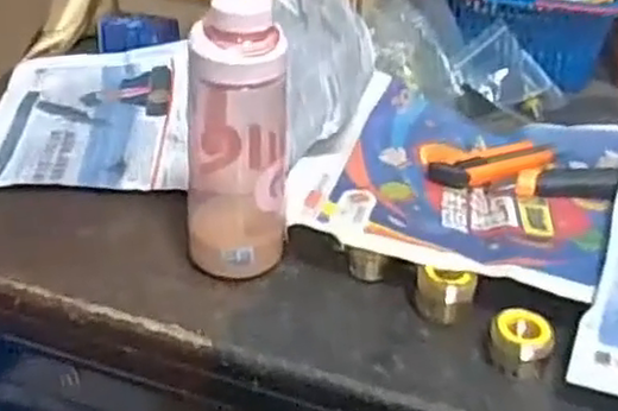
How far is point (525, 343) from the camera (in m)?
0.53
